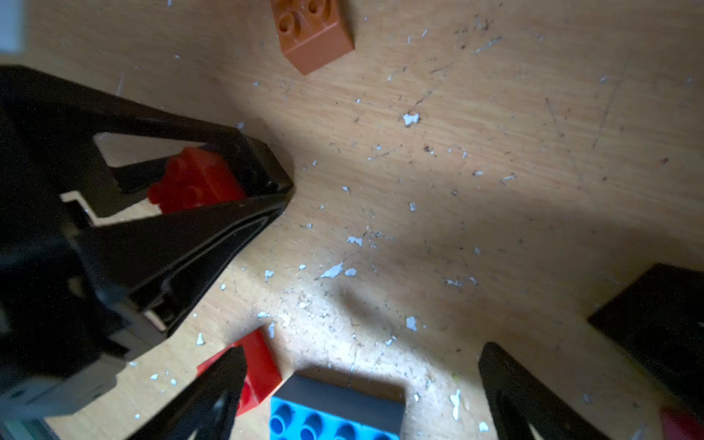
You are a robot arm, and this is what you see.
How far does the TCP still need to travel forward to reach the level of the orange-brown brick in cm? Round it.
8
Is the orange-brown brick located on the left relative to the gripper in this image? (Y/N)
Y
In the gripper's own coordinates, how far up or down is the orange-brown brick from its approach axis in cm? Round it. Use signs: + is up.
11
